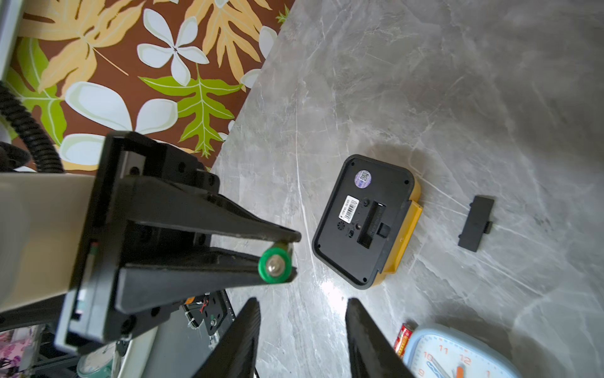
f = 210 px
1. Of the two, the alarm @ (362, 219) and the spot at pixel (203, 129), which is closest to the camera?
The alarm @ (362, 219).
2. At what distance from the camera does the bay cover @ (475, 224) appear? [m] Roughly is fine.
0.23 m.
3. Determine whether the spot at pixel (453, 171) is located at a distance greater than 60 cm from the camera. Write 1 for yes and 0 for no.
0
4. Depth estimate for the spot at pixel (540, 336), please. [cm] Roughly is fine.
19 cm.
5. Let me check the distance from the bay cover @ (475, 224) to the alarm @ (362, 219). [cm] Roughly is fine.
12 cm.
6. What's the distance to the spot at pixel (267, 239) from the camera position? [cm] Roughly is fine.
11 cm.
